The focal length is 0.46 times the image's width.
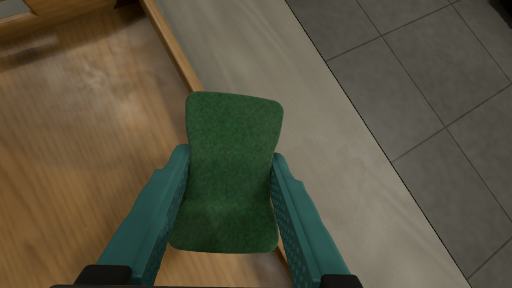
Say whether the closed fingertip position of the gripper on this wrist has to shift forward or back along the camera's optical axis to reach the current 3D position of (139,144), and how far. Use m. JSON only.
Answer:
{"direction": "forward", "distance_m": 0.089}

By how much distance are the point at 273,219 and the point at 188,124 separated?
0.076m

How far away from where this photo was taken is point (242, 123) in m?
0.153

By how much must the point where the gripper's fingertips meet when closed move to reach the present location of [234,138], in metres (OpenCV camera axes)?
(0.004, -0.014, -0.017)

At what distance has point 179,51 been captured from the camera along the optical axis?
25.0cm

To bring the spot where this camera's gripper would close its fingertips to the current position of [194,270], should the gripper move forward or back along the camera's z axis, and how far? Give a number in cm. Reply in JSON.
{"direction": "forward", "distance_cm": 6.8}

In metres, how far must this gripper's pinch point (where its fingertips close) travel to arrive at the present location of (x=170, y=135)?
0.124

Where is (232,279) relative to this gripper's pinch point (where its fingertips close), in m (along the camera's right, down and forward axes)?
(-0.005, 0.123, 0.071)

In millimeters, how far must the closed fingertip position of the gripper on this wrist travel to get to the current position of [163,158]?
120

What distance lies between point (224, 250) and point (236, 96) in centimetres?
9.3

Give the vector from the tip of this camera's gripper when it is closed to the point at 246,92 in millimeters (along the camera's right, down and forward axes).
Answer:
(6, -75, 133)

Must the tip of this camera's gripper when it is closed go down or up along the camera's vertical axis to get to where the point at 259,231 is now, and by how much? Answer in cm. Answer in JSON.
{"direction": "down", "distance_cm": 4.0}

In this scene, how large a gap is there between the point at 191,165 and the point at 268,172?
0.150 feet

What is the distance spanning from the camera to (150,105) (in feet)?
0.878

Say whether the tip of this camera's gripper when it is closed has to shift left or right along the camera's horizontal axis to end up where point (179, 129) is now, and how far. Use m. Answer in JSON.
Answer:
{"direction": "left", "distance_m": 0.066}

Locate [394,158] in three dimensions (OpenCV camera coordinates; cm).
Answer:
(67.3, 7.0, 117.6)

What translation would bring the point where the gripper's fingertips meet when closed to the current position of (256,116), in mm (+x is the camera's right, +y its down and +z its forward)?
(18, -28, -11)

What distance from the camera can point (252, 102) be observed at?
15.8cm

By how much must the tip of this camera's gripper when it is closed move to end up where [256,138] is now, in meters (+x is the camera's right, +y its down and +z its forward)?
(0.018, -0.014, -0.015)

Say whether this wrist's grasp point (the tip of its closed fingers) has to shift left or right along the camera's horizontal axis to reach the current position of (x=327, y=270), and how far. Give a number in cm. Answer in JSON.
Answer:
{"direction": "right", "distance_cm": 4.1}
